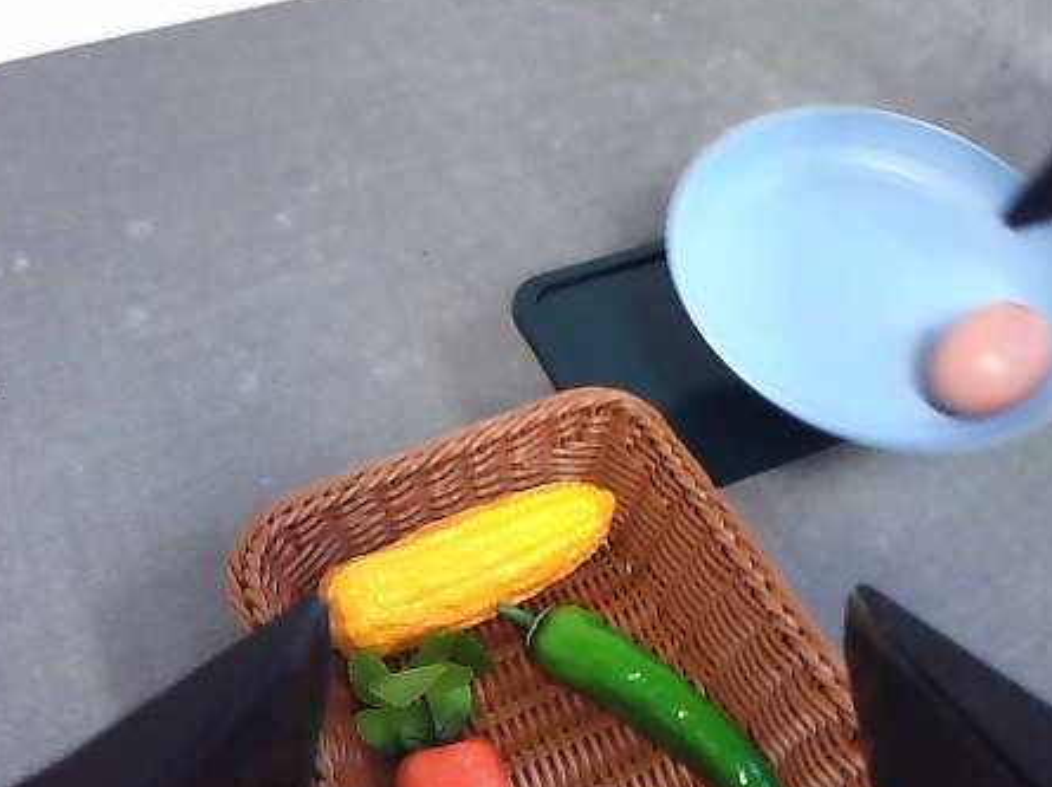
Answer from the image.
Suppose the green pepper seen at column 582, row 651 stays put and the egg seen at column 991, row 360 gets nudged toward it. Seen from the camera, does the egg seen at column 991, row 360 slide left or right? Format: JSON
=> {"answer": "left"}
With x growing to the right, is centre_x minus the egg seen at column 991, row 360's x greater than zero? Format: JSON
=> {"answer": "no"}
